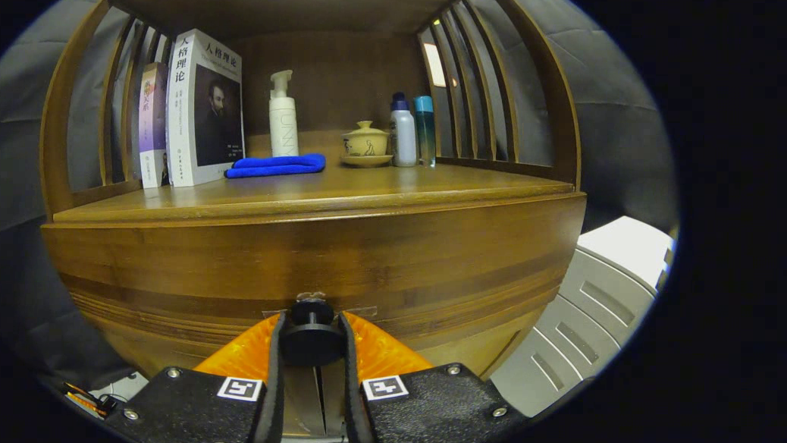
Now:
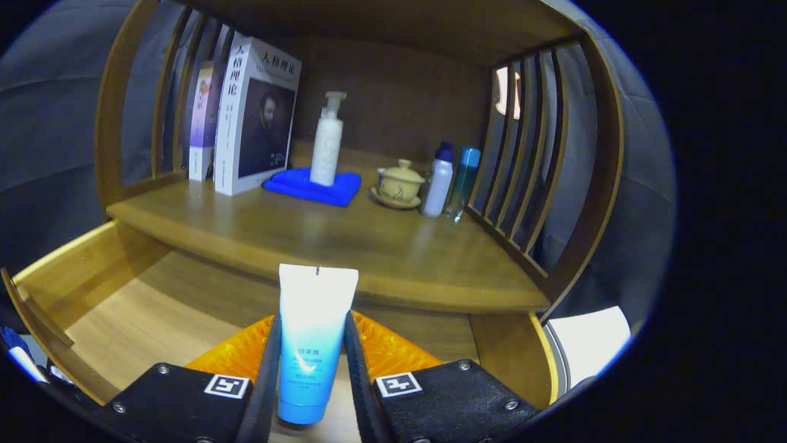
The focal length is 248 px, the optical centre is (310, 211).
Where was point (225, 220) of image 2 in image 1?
[195, 195]
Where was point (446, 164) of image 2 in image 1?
[405, 112]
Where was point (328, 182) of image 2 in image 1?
[294, 154]
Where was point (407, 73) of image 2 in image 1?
[340, 51]
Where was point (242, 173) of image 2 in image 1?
[201, 161]
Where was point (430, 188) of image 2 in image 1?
[397, 137]
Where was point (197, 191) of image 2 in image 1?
[154, 194]
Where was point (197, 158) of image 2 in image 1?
[149, 162]
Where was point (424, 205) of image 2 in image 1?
[398, 154]
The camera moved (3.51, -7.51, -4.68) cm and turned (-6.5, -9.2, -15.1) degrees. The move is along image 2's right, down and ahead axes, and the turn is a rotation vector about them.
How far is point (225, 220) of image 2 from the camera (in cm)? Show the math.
In image 1: (195, 195)
Lens distortion: too large to triangulate
Estimated depth ≈ 26.8 cm
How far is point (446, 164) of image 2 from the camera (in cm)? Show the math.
In image 1: (405, 112)
Lens distortion: too large to triangulate
Estimated depth ≈ 33.8 cm
